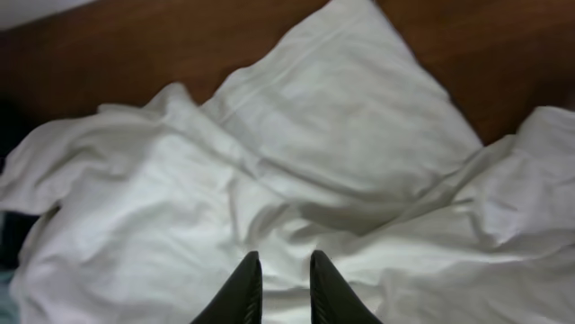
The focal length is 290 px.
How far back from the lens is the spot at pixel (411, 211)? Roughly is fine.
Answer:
About 0.24 meters
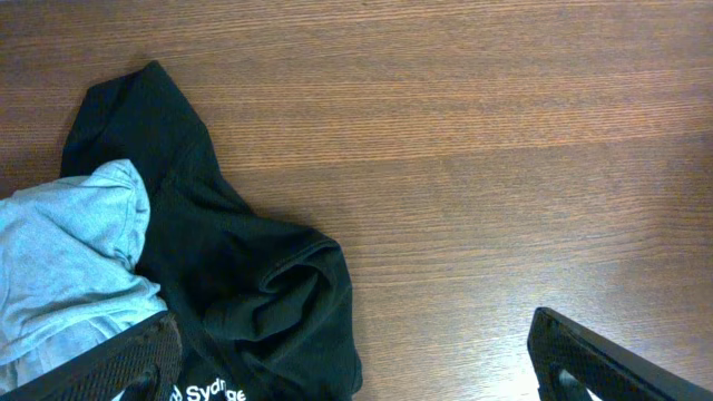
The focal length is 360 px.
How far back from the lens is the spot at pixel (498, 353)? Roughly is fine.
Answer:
About 0.30 meters
